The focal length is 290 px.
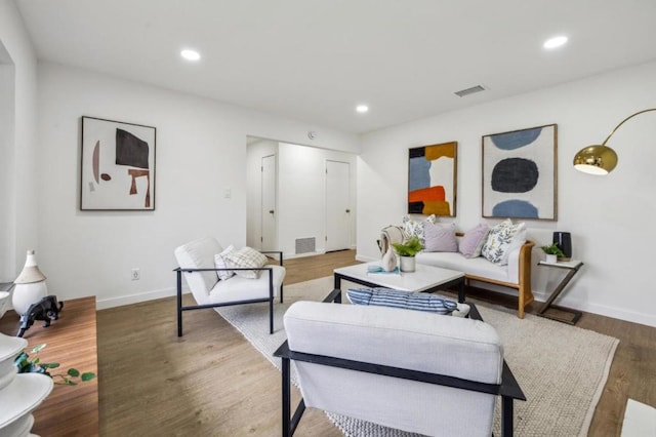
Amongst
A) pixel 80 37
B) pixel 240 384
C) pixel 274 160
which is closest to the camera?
pixel 240 384

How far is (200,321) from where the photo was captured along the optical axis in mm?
2783

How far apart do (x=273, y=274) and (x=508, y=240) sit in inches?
102

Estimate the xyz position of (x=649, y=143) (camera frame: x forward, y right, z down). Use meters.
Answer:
(2.74, 3.02, -0.71)

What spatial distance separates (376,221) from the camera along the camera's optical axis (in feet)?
17.6

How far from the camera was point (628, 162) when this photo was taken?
9.32ft

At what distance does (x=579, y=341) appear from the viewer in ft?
7.93

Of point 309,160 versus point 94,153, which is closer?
point 94,153

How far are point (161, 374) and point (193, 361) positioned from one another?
0.70ft

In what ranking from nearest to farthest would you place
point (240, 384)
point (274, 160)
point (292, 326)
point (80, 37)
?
point (292, 326) < point (240, 384) < point (80, 37) < point (274, 160)

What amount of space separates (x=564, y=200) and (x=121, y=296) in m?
4.98

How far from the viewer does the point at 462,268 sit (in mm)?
3344

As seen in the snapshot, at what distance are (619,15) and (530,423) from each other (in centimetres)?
275

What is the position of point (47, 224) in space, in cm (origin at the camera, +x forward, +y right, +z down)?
(279, -269, 5)

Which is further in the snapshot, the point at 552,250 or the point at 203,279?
the point at 552,250

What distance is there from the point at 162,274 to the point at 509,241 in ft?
13.1

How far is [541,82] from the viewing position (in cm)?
320

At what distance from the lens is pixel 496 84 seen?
10.7 ft

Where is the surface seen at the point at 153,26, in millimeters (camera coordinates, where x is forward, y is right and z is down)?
(2221, -1331, -1463)

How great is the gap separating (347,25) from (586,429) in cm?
288

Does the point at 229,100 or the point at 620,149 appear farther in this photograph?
the point at 229,100

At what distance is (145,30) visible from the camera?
2270 mm

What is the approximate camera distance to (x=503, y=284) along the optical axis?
304 centimetres
